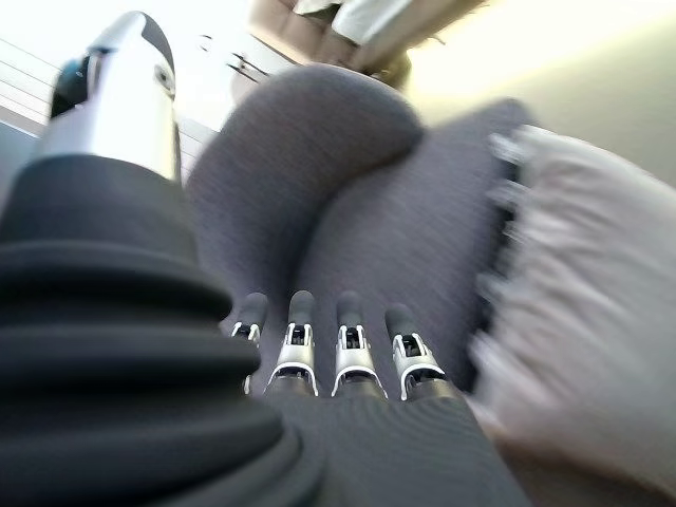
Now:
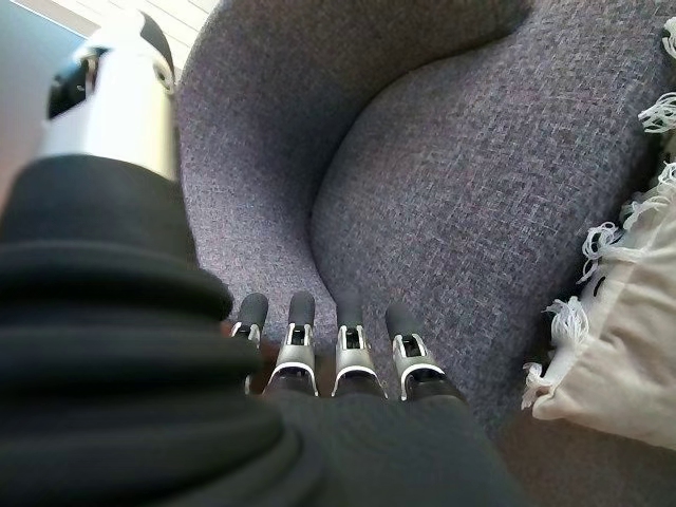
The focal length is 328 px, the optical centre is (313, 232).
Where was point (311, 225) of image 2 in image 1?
[288, 307]
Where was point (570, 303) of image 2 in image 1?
[482, 336]
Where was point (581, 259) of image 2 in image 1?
[483, 301]
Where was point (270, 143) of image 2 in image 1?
[249, 240]
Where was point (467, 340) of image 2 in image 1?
hidden
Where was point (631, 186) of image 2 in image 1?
[502, 244]
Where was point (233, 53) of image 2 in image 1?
[217, 175]
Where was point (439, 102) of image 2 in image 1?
[374, 199]
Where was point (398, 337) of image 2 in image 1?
on the gripper
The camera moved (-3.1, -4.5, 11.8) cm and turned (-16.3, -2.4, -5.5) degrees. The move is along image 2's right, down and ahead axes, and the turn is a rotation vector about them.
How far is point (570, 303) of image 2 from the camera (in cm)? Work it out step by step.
Match in image 1: (482, 336)
Lens distortion: too large to triangulate
Depth ≈ 36.2 cm
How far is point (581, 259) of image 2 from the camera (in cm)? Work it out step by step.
Match in image 1: (483, 301)
Lens distortion: too large to triangulate
Depth ≈ 37.2 cm
